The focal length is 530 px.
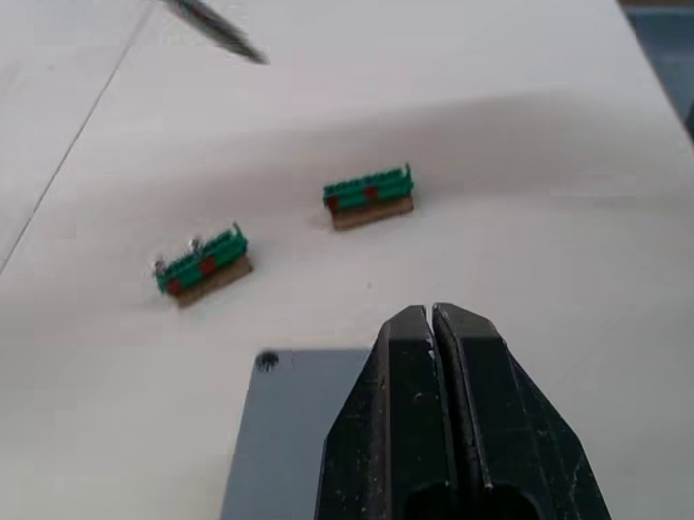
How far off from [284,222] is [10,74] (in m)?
0.327

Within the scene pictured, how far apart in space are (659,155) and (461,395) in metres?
0.281

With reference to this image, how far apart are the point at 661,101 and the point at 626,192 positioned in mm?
92

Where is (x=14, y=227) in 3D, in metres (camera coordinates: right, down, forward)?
(-0.200, -0.019, 0.328)

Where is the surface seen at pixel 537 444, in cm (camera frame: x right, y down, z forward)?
(2.2, 2.2, 6.0)

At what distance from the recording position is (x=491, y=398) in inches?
2.55

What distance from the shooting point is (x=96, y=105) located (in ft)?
1.337

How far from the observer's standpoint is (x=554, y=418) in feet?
0.209

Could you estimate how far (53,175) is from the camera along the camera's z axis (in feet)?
1.172

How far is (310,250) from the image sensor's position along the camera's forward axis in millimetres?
277

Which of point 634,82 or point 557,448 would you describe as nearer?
point 557,448

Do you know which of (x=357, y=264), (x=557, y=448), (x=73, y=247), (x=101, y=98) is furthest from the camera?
(x=101, y=98)

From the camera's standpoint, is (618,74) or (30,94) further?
(30,94)

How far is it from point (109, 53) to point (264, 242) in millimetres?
285

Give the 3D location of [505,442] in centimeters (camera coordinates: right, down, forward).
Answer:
(1.8, 2.1, 6.0)

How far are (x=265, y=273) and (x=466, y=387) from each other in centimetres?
21.3

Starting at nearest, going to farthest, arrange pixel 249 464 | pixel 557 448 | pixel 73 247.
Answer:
1. pixel 557 448
2. pixel 249 464
3. pixel 73 247

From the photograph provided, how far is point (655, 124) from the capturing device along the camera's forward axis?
30.3cm

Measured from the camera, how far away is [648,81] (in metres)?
0.332

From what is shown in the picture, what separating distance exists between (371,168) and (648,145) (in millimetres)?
158

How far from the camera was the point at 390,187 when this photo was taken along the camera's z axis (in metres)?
0.275

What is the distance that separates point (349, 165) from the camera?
1.036 ft
